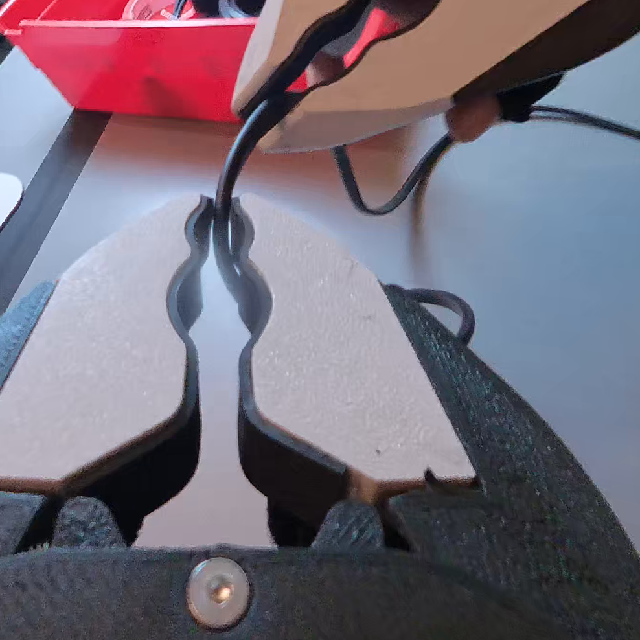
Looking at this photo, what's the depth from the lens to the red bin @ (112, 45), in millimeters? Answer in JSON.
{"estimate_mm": 333}
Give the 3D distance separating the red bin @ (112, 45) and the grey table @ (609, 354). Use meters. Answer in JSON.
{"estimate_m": 0.358}
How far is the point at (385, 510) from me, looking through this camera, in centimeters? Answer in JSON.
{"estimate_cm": 6.9}
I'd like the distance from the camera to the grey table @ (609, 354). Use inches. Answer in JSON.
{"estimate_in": 11.3}
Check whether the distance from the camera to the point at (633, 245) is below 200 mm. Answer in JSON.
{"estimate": false}
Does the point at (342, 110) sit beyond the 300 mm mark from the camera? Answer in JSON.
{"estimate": false}
